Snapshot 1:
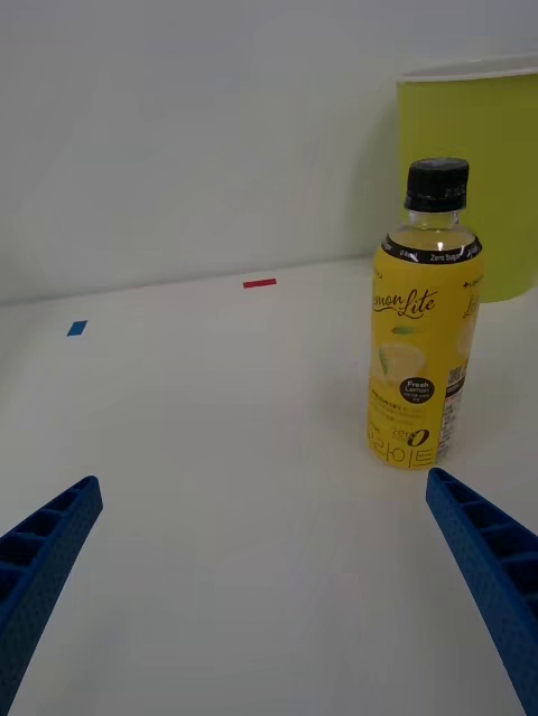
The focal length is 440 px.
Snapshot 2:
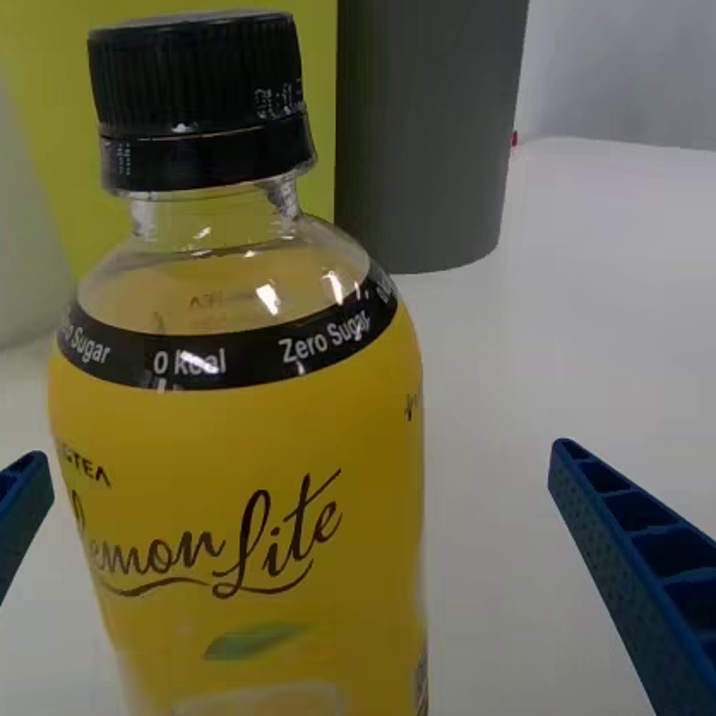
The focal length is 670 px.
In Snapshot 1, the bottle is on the right.
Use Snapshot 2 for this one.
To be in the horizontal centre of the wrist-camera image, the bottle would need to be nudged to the right.
